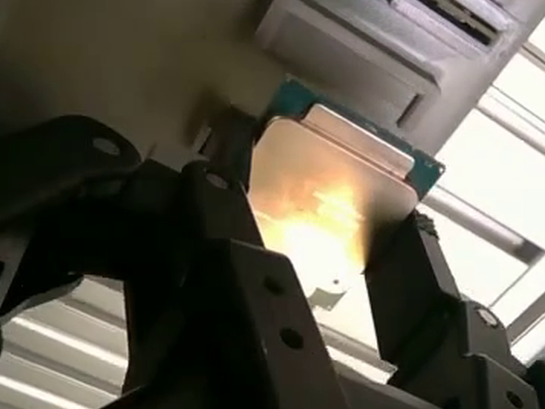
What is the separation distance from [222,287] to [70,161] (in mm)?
37

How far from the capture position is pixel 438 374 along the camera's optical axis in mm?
106

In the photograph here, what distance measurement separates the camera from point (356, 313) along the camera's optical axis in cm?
25.3

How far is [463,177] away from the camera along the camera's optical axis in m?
0.220

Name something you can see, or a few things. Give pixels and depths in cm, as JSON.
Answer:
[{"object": "cpu", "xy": [327, 199], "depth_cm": 14.6}]

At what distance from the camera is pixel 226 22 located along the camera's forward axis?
0.186m

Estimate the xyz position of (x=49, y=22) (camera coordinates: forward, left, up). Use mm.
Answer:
(188, 68, 56)

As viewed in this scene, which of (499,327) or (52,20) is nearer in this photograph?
(499,327)

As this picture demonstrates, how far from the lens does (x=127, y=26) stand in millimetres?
188

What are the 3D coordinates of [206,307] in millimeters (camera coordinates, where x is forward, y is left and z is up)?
(86, 9, -15)

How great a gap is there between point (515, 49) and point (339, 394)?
0.150m

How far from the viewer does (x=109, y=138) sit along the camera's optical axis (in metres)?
0.113

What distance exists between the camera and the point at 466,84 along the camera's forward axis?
19.3 cm

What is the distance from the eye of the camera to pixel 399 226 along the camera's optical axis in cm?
14.9

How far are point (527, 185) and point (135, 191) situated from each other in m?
0.161

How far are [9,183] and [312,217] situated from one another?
0.249 ft

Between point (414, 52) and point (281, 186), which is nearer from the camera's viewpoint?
point (281, 186)

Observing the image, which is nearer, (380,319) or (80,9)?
(380,319)
